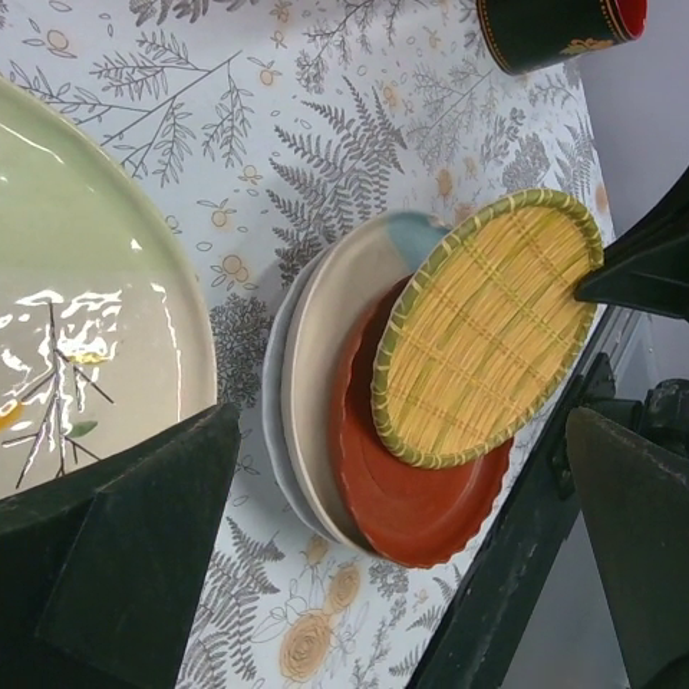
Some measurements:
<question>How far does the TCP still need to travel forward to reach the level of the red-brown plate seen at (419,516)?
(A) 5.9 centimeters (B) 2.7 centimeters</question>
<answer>(A) 5.9 centimeters</answer>
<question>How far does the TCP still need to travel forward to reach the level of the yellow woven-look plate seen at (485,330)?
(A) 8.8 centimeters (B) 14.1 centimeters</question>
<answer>(B) 14.1 centimeters</answer>
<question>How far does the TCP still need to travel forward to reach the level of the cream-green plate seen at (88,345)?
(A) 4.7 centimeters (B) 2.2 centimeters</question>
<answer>(A) 4.7 centimeters</answer>
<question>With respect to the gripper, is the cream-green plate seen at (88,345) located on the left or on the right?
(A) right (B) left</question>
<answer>(B) left</answer>
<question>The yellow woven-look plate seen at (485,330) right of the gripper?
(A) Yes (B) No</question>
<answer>(A) Yes</answer>
